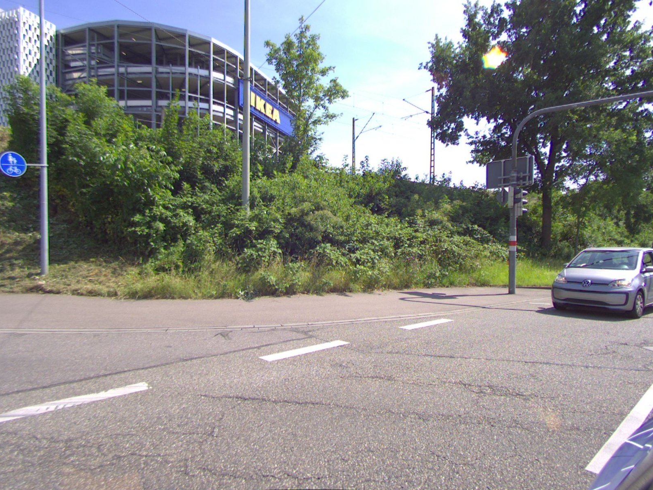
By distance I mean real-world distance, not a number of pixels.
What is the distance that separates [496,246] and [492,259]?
1.62m

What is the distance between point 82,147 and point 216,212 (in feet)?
17.1

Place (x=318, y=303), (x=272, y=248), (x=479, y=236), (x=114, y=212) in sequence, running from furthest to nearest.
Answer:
(x=479, y=236) > (x=114, y=212) > (x=272, y=248) > (x=318, y=303)

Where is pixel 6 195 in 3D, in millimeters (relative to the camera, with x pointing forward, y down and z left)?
(13132, -1589, 10679)

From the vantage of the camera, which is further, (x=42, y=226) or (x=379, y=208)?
(x=379, y=208)

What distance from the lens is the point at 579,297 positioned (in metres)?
9.02

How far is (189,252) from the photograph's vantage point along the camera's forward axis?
11331mm

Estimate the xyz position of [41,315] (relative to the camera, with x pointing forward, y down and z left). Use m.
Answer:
(7.83, 1.33, 5.63)

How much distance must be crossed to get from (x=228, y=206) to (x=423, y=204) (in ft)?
30.4

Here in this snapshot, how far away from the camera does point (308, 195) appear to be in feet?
43.7

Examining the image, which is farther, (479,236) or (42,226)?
(479,236)

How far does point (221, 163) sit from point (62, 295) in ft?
26.9

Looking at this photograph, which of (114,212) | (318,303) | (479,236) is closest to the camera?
(318,303)

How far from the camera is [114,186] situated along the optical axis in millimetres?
13111

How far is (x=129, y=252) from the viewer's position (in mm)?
12217

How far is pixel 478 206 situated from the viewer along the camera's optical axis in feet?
78.6

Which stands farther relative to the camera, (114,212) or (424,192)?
(424,192)

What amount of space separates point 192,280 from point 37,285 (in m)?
3.88

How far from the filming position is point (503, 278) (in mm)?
15306

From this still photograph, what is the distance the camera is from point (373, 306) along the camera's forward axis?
30.6 feet

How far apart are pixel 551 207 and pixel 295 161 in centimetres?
1951

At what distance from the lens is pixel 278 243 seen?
12.3 meters

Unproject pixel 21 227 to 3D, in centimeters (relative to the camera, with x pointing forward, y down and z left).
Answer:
(1235, -52, 957)
